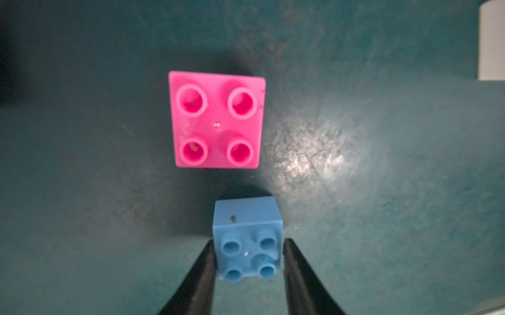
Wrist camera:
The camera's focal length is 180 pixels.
Is the pink square brick at pixel (216, 103) wider than 0.063 m across?
=> Nope.
In the image, is the pink square brick at pixel (216, 103) down or up with respect to the blue brick at pixel (248, 220)?
=> up
Quick check: is the blue brick at pixel (248, 220) more than 0.06 m wide?
=> Nope.
